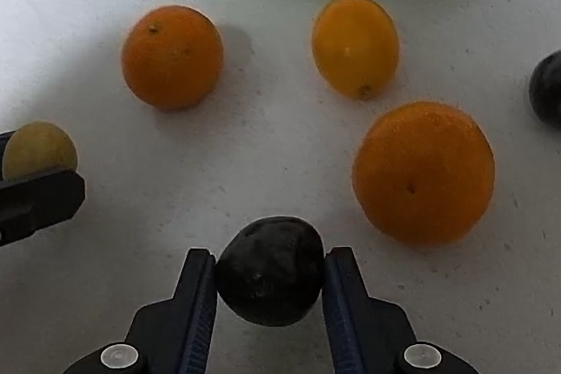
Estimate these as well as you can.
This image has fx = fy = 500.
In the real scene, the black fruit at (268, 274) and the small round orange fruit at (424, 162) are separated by 5 centimetres, point to point.
